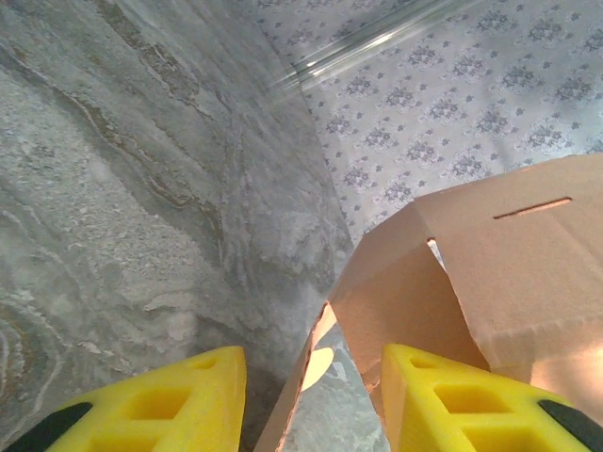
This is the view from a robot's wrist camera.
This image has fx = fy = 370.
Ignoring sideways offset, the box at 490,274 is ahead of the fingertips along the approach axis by 0.009 m.
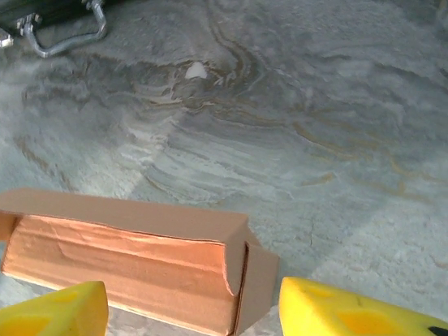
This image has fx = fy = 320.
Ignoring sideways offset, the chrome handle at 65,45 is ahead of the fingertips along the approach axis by 0.322 m.
